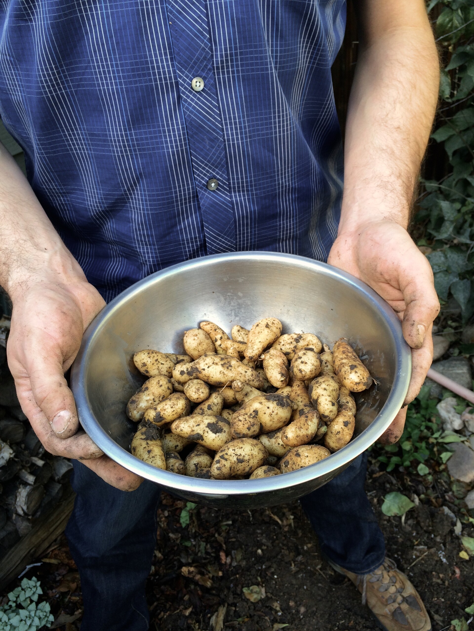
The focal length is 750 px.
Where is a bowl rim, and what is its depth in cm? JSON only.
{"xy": [258, 483], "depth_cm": 52.1}
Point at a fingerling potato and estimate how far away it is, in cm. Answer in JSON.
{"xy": [203, 430], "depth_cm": 65.2}
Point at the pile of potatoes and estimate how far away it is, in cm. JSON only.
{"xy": [246, 402], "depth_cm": 68.6}
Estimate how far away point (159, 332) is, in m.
0.730
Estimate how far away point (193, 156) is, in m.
0.667
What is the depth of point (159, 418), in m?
0.658
